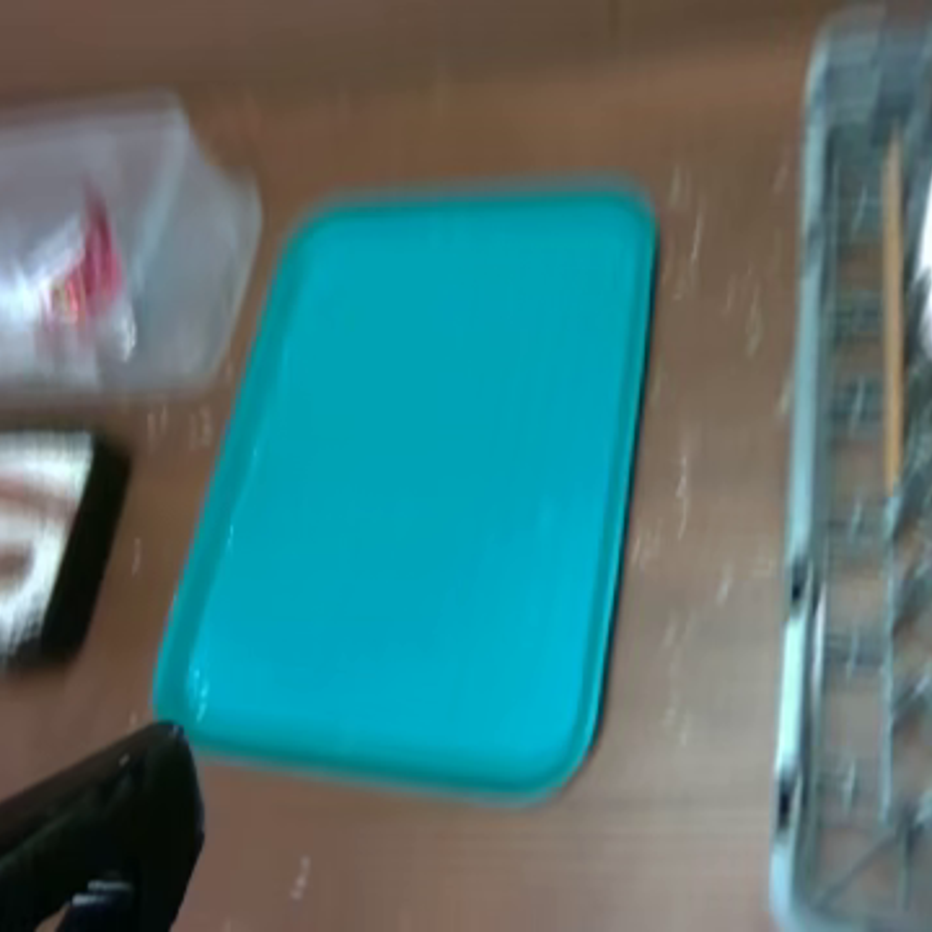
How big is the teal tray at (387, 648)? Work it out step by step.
Real span ≈ 43.0 cm
Edge pixels: (364, 781), (450, 195)
Span in the image = √((450 - 364)² + (781 - 195)²) = 592 px
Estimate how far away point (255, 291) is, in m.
0.685
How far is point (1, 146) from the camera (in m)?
0.688
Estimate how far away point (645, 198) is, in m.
0.617
